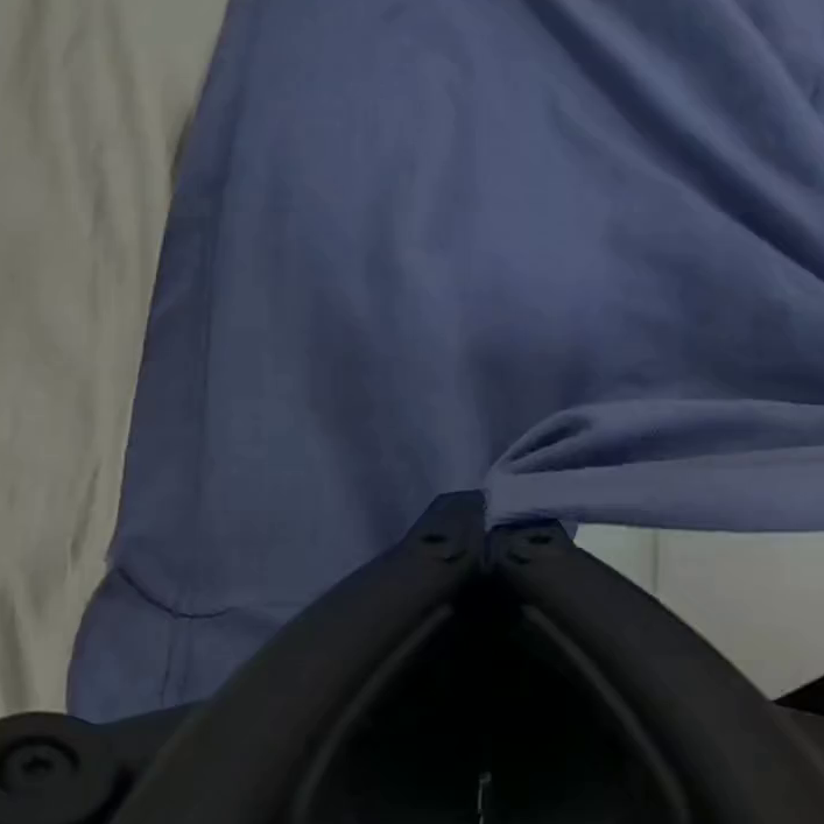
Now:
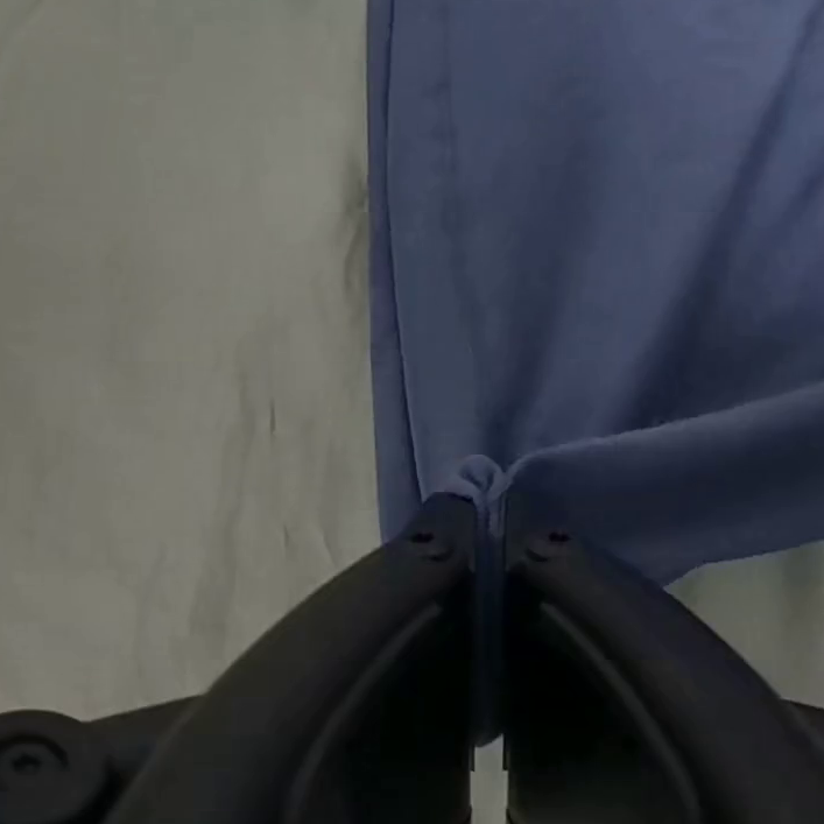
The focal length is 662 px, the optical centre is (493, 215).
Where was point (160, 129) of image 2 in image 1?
out of view
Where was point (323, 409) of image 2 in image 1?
out of view
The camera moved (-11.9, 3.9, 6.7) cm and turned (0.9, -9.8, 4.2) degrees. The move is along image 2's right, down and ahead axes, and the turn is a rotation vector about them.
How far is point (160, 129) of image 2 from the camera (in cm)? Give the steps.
Same point in image 1: out of view, so can't triangulate
Depth by eye ≈ 20.6 cm
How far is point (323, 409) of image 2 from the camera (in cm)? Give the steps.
Same point in image 1: out of view, so can't triangulate
Depth by eye ≈ 16.2 cm
